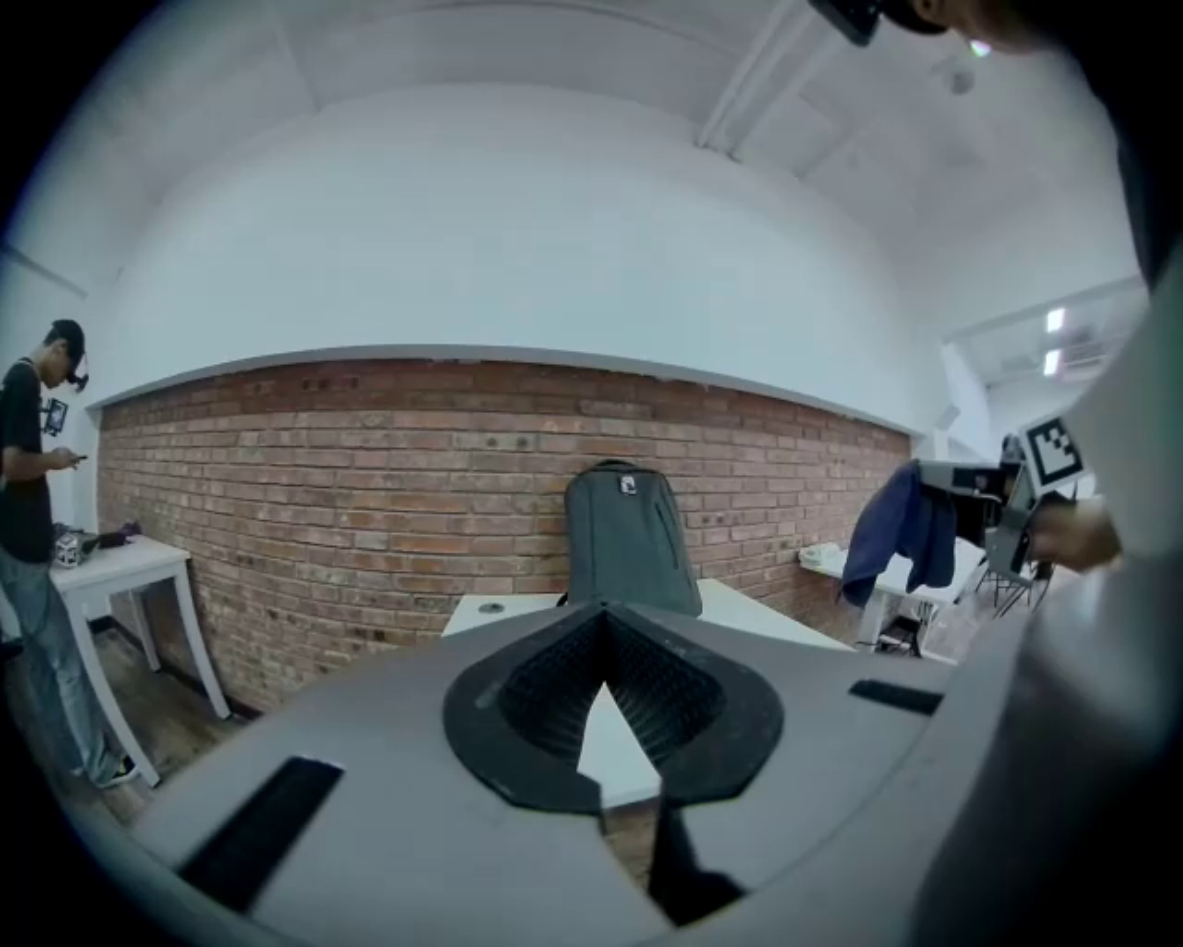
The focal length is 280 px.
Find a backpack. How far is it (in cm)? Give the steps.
Pixel: (625, 537)
Edge pixels: (570, 539), (683, 537)
Size in pixels = sqrt((683 - 570)**2 + (539 - 537)**2) = 113 px
Physical size ~ 26.2 cm
Distance = focal length * physical size / size in pixels = 280 * 26.2 / 113 = 64.9 cm
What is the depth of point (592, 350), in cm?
68.0
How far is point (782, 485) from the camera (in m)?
0.979
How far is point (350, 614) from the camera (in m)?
0.630
